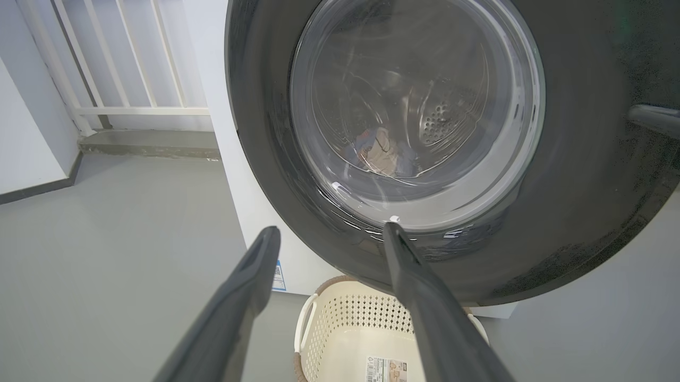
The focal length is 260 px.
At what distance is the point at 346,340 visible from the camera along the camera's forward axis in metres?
0.537

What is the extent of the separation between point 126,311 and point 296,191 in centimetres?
57.7

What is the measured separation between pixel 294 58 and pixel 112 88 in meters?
1.492

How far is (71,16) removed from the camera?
1.103m

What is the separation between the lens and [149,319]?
1.946 ft

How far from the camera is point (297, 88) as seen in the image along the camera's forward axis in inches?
14.34

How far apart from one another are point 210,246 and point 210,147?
25.61 inches

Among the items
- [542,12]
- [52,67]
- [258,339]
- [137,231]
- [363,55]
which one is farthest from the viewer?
[52,67]

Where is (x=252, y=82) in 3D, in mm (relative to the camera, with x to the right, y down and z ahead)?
(-112, -133, 335)

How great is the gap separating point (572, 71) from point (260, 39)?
0.355 meters

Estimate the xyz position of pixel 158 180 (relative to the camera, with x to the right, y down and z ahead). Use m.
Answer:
(-0.832, -0.019, 1.179)

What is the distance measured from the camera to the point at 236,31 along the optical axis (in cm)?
30.1

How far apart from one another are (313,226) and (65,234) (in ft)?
3.391

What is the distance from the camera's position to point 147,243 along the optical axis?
0.822m

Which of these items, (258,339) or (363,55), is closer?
(363,55)

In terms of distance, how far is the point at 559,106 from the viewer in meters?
0.289

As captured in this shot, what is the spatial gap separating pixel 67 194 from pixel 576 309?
1.849 meters

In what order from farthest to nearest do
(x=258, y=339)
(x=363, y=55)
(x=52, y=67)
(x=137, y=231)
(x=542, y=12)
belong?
(x=52, y=67) → (x=137, y=231) → (x=258, y=339) → (x=363, y=55) → (x=542, y=12)

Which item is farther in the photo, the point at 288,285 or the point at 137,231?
the point at 137,231

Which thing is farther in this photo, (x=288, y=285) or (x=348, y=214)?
(x=288, y=285)

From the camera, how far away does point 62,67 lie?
4.018 ft

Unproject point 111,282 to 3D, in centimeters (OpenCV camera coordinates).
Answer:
(-62.4, 27.0, 68.8)

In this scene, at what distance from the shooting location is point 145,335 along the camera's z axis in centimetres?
56.1
